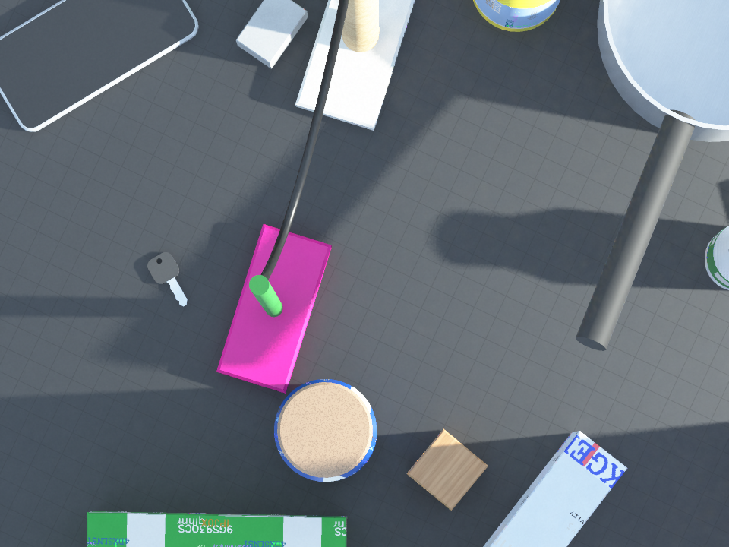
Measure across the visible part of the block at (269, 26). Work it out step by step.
Actual size ≈ 3.2 cm
Opposite edges: (253, 15), (290, 41)
Size in pixels = sqrt((290 - 253)^2 + (41 - 15)^2) = 45 px
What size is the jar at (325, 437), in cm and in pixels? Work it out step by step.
Actual size ≈ 6.8 cm
Opposite edges: (325, 379), (325, 481)
Size in pixels = 481 - 379 = 102 px
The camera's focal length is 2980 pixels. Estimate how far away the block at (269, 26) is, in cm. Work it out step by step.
Depth = focal length * actual size / size in pixels = 2980 * 3.2 / 45 = 211.9 cm
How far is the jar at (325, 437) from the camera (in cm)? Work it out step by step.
Depth = focal length * actual size / size in pixels = 2980 * 6.8 / 102 = 198.7 cm
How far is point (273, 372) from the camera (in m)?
2.09
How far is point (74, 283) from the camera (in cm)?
211.4
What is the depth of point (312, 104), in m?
2.11
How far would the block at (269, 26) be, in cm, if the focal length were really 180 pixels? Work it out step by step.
Depth = focal length * actual size / size in pixels = 180 * 3.2 / 45 = 12.8 cm
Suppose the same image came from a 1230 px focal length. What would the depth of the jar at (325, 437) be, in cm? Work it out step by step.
Depth = focal length * actual size / size in pixels = 1230 * 6.8 / 102 = 82.0 cm
